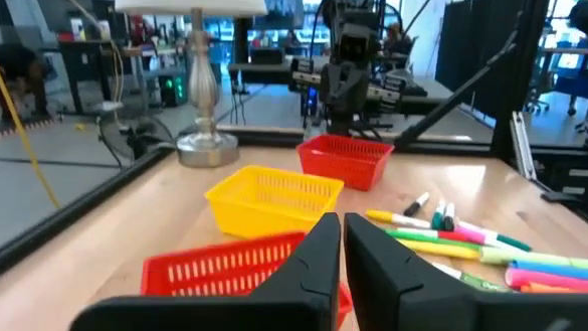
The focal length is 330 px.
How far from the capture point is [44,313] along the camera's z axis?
0.315m

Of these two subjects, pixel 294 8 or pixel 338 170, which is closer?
pixel 338 170

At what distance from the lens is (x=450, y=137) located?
2.767 ft

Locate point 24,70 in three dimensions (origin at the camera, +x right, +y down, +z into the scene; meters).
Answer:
(-3.080, -1.082, 3.819)

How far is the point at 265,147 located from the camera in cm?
78.9

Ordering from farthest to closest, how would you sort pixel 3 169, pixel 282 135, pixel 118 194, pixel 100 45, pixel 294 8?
pixel 100 45, pixel 3 169, pixel 294 8, pixel 282 135, pixel 118 194

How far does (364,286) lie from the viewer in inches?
3.08

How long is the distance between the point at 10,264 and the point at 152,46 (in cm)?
437.3

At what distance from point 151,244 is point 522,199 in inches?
22.95

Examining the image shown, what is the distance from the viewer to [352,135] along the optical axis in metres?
0.772

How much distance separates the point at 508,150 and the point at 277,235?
624 millimetres

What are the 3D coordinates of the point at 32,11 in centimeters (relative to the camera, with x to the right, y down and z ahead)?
(-304.0, -179.2, 389.1)

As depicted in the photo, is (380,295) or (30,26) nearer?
(380,295)

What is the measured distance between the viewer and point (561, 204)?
51.6cm

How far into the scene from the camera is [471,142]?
0.778 meters

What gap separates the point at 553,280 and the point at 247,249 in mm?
322

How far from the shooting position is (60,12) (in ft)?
11.576

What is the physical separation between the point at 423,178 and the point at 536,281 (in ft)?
0.994

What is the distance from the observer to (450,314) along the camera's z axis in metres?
0.039

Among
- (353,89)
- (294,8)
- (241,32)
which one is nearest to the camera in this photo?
(353,89)

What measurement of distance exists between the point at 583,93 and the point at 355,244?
5282 mm

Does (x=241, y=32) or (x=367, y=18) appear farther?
(x=241, y=32)

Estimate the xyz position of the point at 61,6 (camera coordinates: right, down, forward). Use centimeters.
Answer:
(-245.7, -168.3, 352.2)
